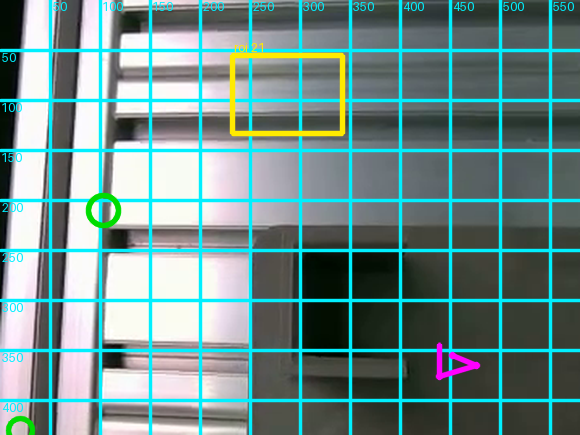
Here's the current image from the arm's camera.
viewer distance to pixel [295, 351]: 16.2 cm.
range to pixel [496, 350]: 19.4 cm.
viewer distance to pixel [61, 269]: 22.3 cm.
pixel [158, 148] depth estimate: 22.4 cm.
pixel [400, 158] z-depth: 21.4 cm.
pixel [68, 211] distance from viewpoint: 22.8 cm.
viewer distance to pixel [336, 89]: 22.3 cm.
